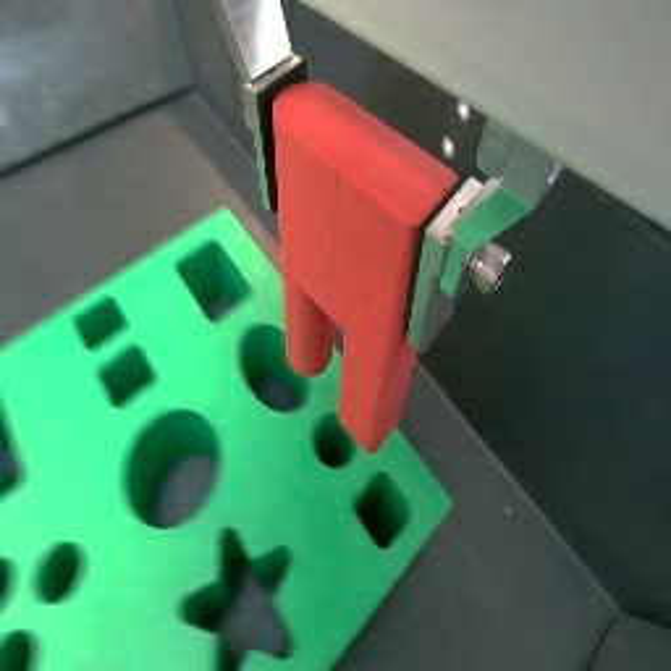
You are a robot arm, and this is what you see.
The depth of the spot at [504, 190] is 0.094 m.
Of the spot at [155, 224] and the spot at [98, 635], the one farther from the camera is the spot at [155, 224].
The range from the camera to the spot at [478, 22] is 0.070 m.
The spot at [284, 245] lies at roughly 0.157 m from the camera.
Along the camera's viewing axis, the spot at [145, 465] is 0.248 m out.
The range from the camera to the spot at [221, 614] is 0.236 m.
